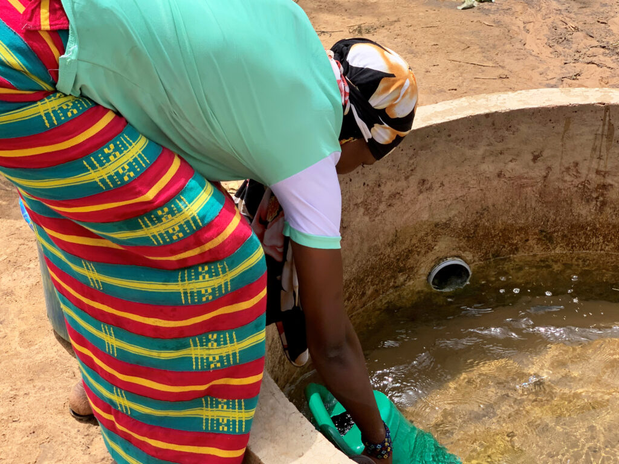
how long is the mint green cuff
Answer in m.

approx. 0.14 m

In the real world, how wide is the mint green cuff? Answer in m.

approx. 0.03 m

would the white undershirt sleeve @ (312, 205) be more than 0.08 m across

yes

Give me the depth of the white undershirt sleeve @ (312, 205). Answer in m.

approx. 2.36 m

